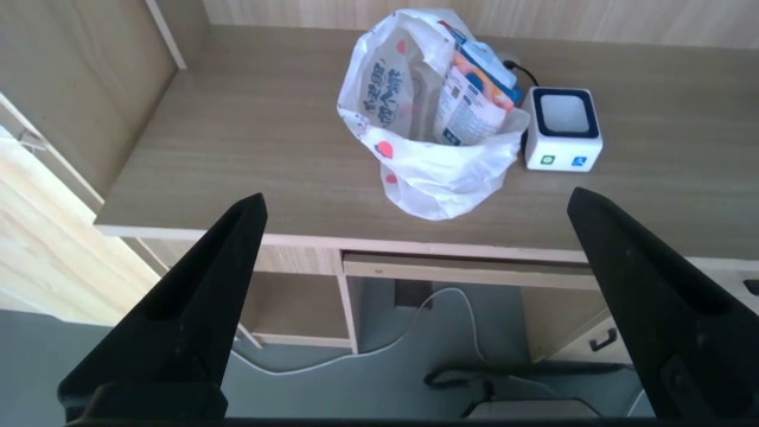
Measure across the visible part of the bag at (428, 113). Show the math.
True span ≈ 27.5 cm
Edges: (369, 31), (487, 196)
Span in the image = √((487 - 369)² + (196 - 31)²) = 203 px
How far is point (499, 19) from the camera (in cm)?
71.8
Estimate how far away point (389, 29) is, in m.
0.547
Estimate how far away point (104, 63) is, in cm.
53.5
